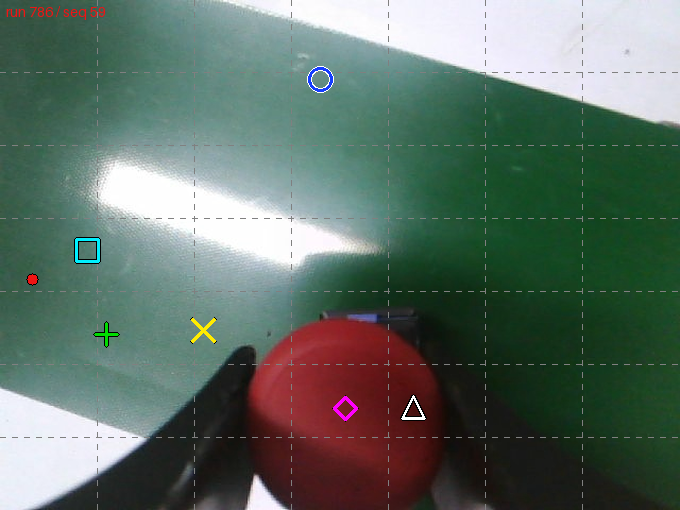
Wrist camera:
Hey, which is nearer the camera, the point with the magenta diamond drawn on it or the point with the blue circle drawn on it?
point with the magenta diamond drawn on it
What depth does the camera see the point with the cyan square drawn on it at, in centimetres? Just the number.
17.8
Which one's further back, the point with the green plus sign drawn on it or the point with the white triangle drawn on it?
point with the green plus sign drawn on it
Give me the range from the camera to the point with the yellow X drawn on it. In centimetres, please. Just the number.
17.5
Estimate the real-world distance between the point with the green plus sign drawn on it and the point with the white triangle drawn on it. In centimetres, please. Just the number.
12.5
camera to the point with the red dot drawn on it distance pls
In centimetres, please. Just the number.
17.7
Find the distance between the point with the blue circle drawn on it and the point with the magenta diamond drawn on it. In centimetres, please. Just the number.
12.3
